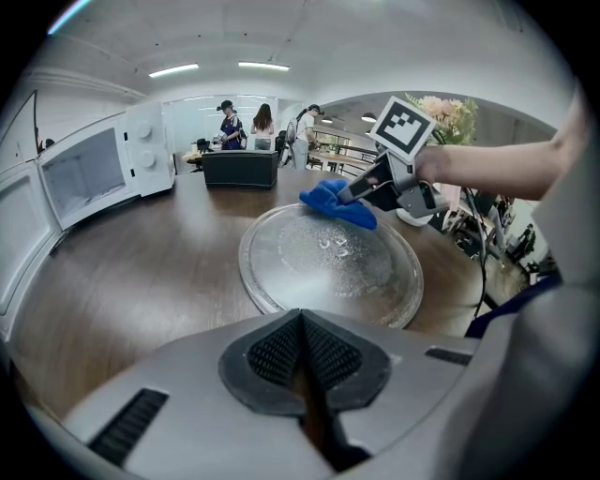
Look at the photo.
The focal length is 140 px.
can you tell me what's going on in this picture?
a hand-held gripper is holding a blue cloth against a round glass plate on a brown table, with an open white microwave to the left and people in the background.

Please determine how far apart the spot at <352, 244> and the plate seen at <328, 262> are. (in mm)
58

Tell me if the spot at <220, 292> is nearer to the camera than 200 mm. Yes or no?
Yes.

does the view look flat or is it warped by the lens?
it's a warped fisheye view with dark, rounded corners.

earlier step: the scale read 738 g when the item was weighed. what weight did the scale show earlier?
738 g

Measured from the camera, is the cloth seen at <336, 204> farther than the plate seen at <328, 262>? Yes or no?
Yes.

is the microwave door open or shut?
it's open

